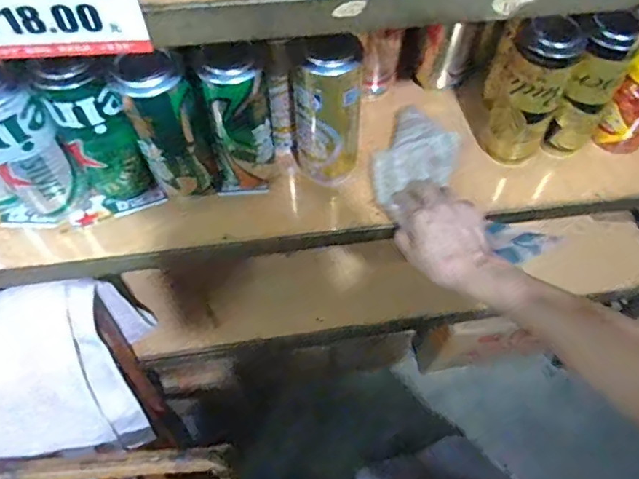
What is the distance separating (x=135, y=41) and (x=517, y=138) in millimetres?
419

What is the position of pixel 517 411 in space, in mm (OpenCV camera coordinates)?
(447, 385, 1173)

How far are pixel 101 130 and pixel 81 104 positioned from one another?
32 mm

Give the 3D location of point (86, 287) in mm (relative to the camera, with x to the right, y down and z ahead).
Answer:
(-261, 56, 647)

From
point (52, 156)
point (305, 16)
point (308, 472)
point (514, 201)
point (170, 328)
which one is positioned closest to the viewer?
point (305, 16)

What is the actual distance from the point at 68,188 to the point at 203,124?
156mm

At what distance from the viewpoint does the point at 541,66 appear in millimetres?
511

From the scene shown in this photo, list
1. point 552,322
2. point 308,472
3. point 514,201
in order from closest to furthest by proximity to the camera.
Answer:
point 552,322 < point 514,201 < point 308,472

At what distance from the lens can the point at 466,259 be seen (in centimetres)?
49.2

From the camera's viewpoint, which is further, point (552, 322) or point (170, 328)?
point (170, 328)

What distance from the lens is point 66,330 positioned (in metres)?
0.65

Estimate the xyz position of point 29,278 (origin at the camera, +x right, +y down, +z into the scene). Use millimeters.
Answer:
(-295, 41, 592)

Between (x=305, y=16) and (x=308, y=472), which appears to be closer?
(x=305, y=16)

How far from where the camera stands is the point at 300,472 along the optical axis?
4.188 ft

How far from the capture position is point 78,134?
0.52m

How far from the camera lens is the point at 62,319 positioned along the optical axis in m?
0.64

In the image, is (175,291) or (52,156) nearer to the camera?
(52,156)

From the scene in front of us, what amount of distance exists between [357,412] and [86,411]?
0.75 m

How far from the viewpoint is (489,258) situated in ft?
1.62

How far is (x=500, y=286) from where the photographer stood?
46.3 cm

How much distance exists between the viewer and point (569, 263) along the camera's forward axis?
0.98 m

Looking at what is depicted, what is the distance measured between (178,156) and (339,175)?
177 mm

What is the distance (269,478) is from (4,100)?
1033mm
